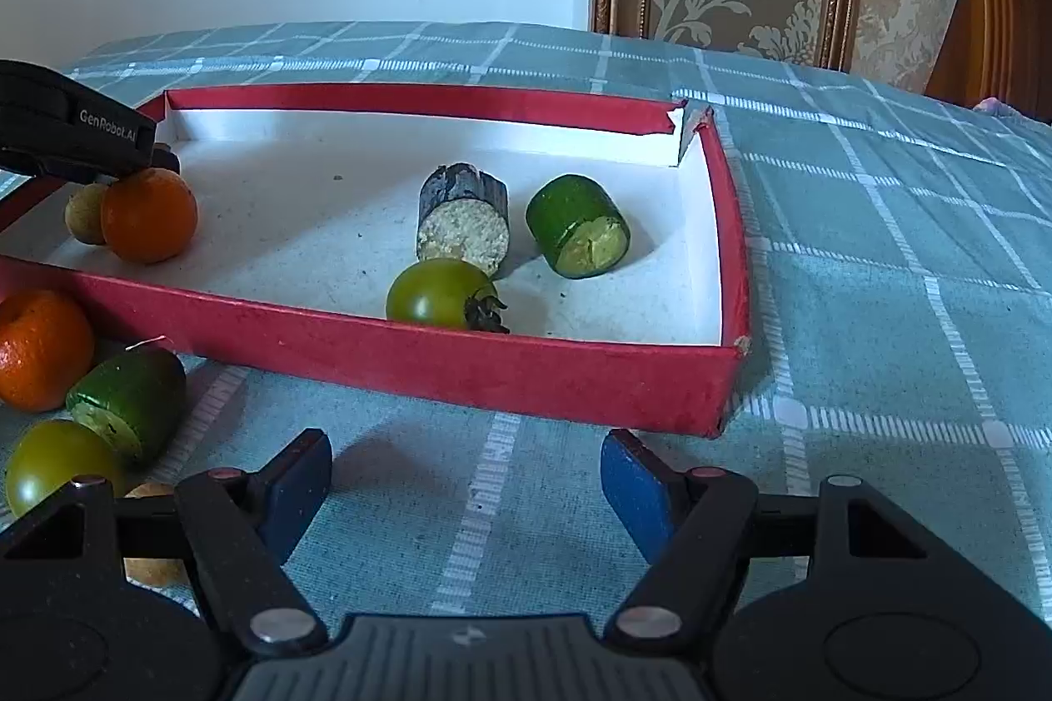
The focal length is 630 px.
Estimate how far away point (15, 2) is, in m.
0.752
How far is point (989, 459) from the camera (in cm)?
14.9
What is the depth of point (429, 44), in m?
0.528
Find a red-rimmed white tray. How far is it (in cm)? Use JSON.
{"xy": [304, 179], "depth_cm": 30.1}
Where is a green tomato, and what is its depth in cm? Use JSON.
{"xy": [438, 291], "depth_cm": 18.0}
